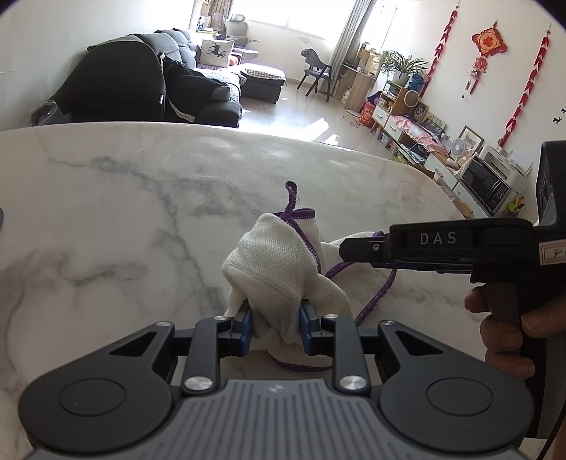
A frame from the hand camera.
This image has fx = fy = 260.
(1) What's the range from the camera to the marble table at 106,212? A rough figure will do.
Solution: Looks like 21 cm.
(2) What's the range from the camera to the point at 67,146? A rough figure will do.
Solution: Looks like 27 cm.
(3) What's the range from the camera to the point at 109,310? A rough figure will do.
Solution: Looks like 15 cm.
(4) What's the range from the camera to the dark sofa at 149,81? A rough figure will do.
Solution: Looks like 74 cm.
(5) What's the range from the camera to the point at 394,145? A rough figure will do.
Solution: Looks like 270 cm.
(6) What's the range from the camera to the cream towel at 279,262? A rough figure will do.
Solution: Looks like 14 cm.
